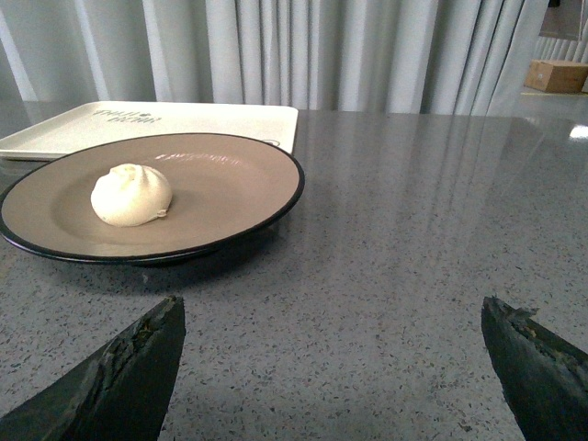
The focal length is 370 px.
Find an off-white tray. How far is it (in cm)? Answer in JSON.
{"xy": [98, 123], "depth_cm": 60.0}
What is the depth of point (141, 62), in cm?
69.6
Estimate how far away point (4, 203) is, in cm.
24.7
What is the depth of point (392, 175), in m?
0.436
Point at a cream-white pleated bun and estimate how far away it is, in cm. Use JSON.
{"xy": [131, 197], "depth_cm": 26.2}
